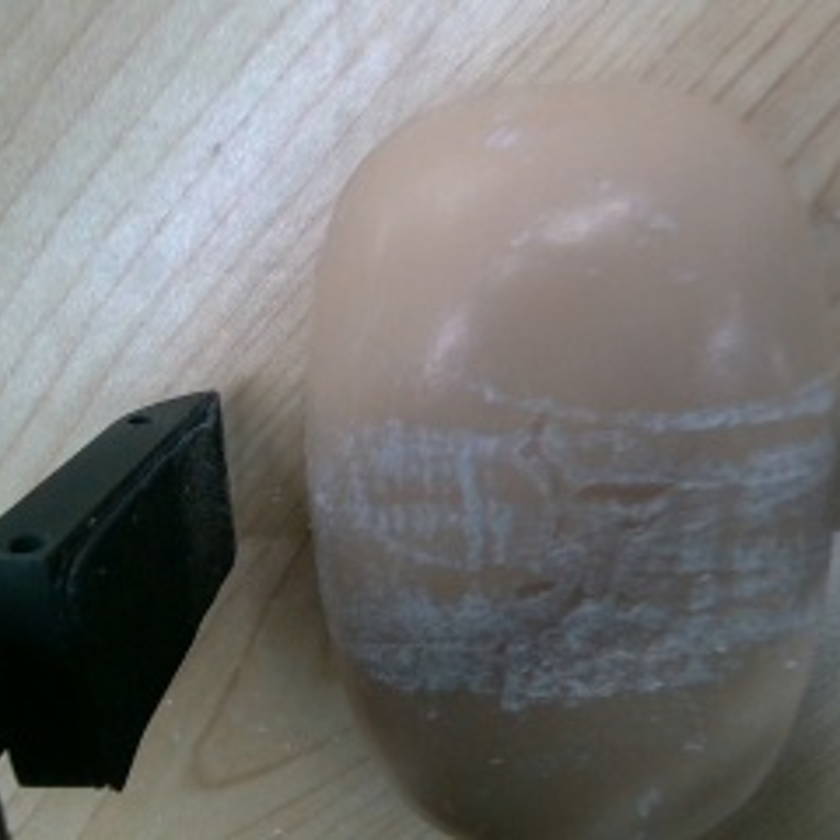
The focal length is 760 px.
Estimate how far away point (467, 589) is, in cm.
7.5
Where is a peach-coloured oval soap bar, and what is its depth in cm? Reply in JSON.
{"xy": [575, 446], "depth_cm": 7.1}
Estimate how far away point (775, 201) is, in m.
0.076
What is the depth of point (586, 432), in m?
0.071
